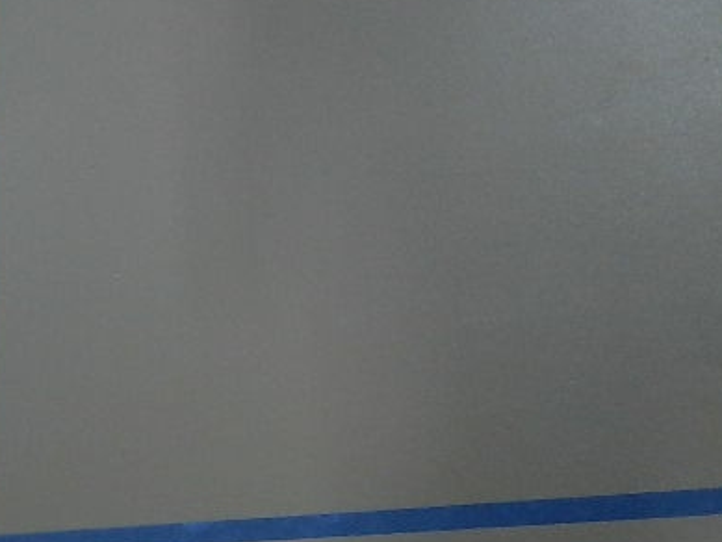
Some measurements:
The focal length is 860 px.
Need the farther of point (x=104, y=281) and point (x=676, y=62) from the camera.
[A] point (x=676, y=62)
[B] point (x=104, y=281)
B
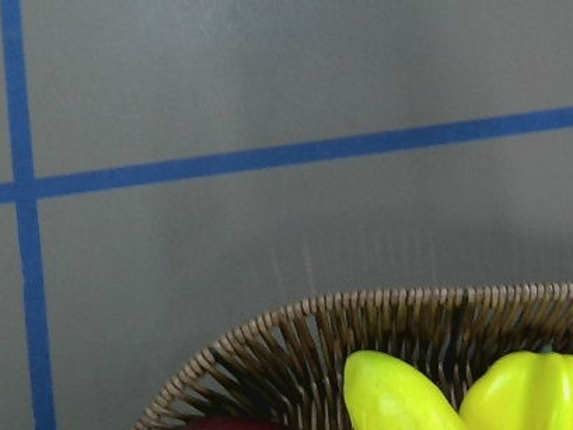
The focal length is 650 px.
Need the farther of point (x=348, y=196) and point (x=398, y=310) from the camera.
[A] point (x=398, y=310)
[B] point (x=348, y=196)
B
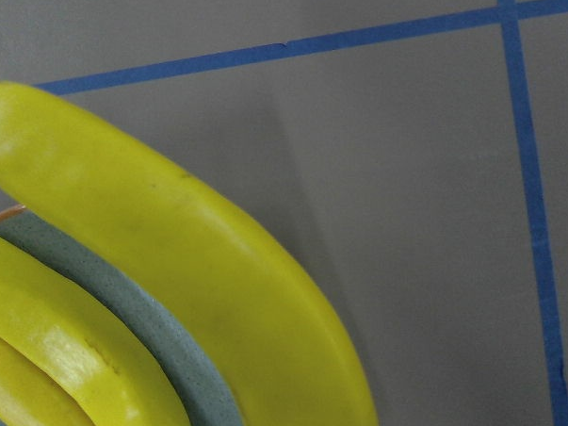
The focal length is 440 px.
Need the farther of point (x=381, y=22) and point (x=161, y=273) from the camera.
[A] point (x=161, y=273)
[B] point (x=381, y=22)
B
